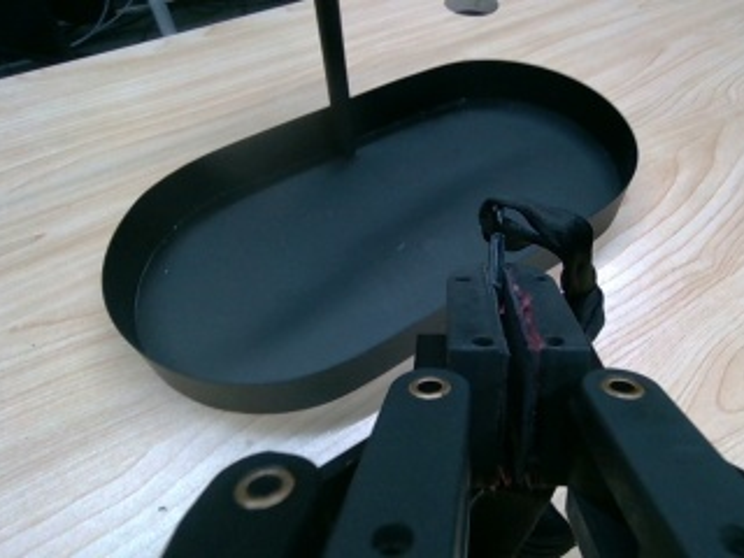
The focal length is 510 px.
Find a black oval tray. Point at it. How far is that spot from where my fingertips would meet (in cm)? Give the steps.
Where the fingertips would meet: at (489, 312), depth: about 11.4 cm
Black oval tray: at (287, 249), depth: about 27.1 cm
Forward = object depth - fingertip depth = 27.1 - 11.4 = 15.7 cm
Right of the fingertips: about -9.5 cm
Down from the fingertips: about -2.3 cm
Total distance = sqrt(forward^2 + right^2 + down^2) = sqrt(15.7^2 + (-9.5)^2 + (-2.3)^2) = 18.5 cm
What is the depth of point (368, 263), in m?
0.268
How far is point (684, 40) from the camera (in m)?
0.434
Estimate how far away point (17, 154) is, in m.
0.311
